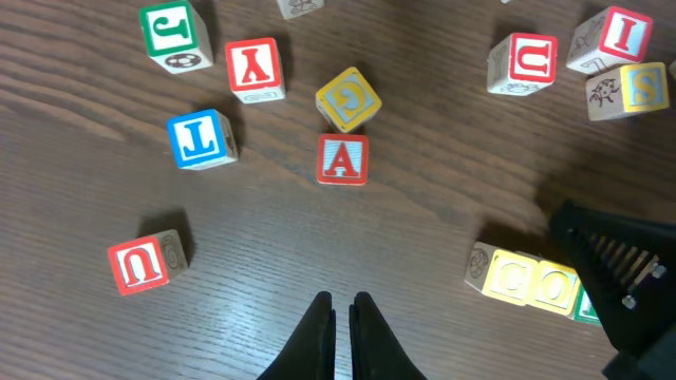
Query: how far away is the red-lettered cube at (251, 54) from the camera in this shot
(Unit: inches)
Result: 8.0 inches
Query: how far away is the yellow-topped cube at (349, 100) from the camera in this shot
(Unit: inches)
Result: 8.2 inches
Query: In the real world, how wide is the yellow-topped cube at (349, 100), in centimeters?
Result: 3.4 centimeters
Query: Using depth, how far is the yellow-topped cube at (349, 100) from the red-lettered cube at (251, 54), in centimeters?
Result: 6.4 centimeters
